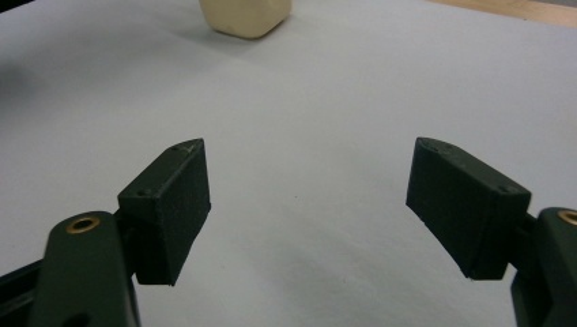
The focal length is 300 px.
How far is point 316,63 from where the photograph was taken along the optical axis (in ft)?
0.923

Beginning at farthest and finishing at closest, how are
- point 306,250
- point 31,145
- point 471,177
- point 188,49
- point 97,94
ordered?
point 188,49
point 97,94
point 31,145
point 306,250
point 471,177

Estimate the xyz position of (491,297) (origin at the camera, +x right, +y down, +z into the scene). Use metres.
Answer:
(0.096, 0.063, 0.138)

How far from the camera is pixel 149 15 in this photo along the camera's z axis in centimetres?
38.6

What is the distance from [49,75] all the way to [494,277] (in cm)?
40.8

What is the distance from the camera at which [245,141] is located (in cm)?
22.3

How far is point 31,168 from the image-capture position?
0.740ft

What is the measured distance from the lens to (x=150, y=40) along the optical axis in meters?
0.341

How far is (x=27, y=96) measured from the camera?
0.291 m

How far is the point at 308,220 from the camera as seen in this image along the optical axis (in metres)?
0.177

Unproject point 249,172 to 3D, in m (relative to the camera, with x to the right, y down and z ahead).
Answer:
(-0.026, 0.005, 0.204)

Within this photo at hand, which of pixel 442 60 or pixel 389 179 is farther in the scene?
pixel 442 60

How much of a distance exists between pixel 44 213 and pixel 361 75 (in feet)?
0.866

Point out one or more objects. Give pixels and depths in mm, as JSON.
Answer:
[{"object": "cup", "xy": [246, 17], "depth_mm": 292}]

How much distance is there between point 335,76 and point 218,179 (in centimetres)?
14.2

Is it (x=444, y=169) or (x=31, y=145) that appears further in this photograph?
(x=31, y=145)

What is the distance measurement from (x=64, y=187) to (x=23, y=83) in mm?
183

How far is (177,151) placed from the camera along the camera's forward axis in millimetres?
93
